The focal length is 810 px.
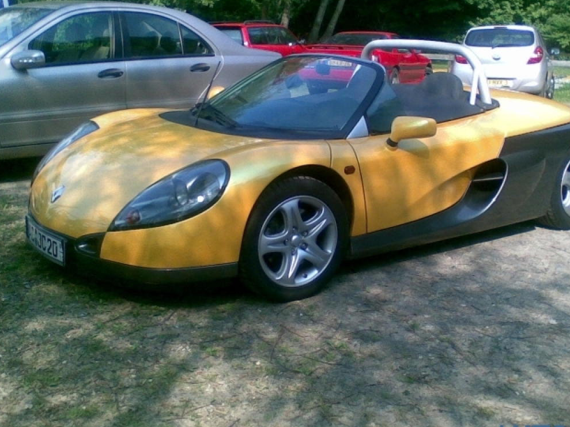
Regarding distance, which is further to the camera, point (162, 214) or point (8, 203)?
point (8, 203)

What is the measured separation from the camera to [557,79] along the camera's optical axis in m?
22.1

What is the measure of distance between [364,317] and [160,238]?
1.12 m

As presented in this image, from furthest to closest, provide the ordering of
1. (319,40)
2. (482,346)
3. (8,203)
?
1. (319,40)
2. (8,203)
3. (482,346)

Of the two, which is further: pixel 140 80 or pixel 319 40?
pixel 319 40

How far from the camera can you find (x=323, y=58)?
5.24m

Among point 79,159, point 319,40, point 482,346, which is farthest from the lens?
point 319,40

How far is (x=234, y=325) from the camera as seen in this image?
404cm

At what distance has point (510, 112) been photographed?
216 inches

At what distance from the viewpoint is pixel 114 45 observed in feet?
24.0

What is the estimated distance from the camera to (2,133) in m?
6.73

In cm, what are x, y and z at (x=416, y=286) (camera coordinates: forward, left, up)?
(464, -76, -42)

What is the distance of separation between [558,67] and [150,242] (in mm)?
27196

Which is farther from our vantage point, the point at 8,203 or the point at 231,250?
the point at 8,203

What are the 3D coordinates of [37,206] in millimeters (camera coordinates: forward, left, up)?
(4477, 1352, 42)

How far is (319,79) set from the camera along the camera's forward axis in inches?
200

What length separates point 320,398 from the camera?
10.9ft

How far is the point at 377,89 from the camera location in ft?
16.0

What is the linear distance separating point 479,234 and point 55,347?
319cm

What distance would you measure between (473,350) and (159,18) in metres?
4.94

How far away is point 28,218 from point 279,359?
1.77 meters

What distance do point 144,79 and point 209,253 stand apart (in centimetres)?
375

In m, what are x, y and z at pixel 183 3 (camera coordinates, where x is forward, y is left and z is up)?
(29.03, 3.65, 7.56)
